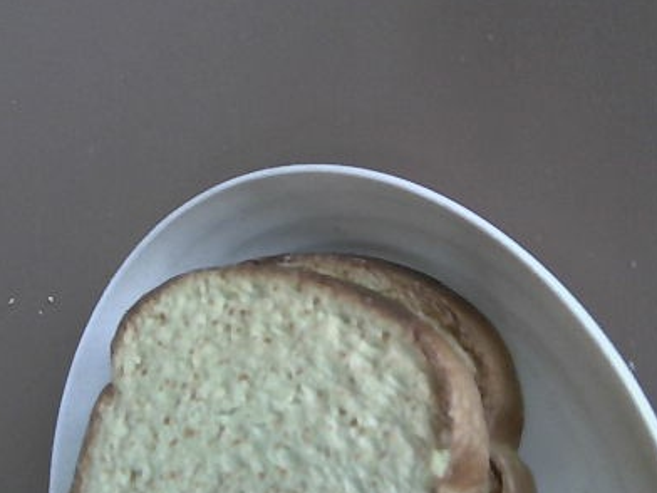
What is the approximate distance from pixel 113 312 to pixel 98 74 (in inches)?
4.16

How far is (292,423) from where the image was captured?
6.53 inches

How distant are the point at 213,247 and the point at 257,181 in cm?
3.2

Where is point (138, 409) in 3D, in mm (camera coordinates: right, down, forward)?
(-47, 40, 194)

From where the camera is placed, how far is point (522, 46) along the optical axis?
0.194 metres

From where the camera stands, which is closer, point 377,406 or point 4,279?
point 377,406

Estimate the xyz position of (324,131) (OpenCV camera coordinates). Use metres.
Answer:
(-0.001, -0.035, 0.232)

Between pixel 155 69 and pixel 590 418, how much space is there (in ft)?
0.635

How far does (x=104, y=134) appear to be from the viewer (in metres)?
0.297

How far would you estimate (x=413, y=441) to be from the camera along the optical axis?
0.500 feet

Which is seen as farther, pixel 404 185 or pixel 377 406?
pixel 404 185

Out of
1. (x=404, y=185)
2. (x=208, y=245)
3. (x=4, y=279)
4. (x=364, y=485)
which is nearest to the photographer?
(x=364, y=485)

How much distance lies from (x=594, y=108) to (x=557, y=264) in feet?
0.125

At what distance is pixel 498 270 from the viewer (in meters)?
0.172

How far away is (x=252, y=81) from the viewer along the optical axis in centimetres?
25.1

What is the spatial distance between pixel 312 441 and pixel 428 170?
8.3cm

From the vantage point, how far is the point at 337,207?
0.201 metres

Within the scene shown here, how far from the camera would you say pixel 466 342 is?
17.5 centimetres

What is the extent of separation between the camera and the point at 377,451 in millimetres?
155

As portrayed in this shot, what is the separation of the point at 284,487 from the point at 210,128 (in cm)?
13.7

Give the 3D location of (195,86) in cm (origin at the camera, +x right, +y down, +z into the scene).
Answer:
(-4.6, -5.5, 26.8)

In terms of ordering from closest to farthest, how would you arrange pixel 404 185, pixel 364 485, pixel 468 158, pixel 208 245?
pixel 364 485
pixel 404 185
pixel 468 158
pixel 208 245

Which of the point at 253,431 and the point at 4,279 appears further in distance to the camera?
the point at 4,279
